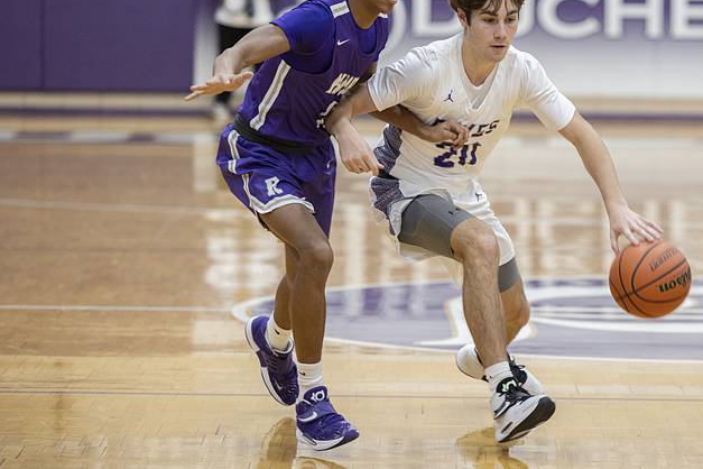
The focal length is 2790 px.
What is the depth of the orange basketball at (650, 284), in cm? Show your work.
Endpoints: (608, 279), (692, 279)
Real size ≈ 29.3 cm
Apparent size = 692 - 608 = 84 px
Distance = focal length · real size / apparent size = 2790 · 29.3 / 84 = 973.2 cm
